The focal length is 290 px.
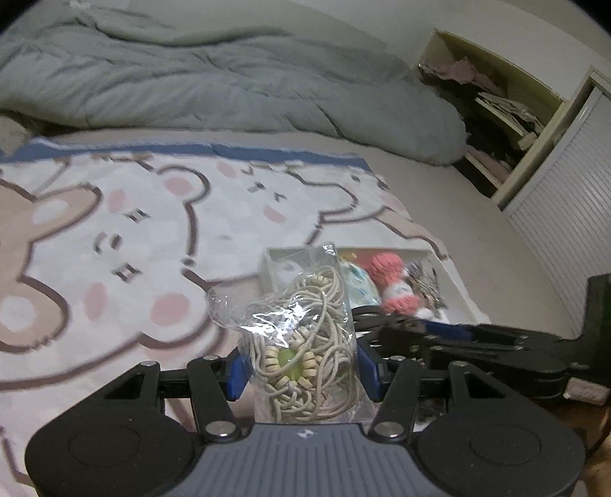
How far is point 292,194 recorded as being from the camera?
51.4 centimetres

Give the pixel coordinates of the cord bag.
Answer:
(305, 337)

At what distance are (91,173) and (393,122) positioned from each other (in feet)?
3.048

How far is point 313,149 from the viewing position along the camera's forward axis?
27.09 inches

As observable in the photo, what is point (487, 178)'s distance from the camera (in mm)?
1004

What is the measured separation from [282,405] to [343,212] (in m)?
0.456

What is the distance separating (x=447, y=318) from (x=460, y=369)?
0.416 m

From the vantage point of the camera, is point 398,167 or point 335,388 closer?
point 335,388

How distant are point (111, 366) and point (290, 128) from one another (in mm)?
718

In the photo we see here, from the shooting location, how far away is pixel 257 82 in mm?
631

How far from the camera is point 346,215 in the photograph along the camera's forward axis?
1.748ft

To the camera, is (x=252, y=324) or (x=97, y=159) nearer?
(x=252, y=324)

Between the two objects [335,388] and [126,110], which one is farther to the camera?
[126,110]

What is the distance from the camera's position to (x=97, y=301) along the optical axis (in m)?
0.260

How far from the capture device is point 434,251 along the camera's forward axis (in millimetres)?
530

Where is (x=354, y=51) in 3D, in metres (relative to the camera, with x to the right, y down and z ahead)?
(0.196, -0.902, 0.851)

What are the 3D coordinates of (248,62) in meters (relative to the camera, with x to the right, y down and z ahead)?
(-0.176, -0.668, 0.681)

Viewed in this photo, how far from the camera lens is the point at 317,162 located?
24.41 inches
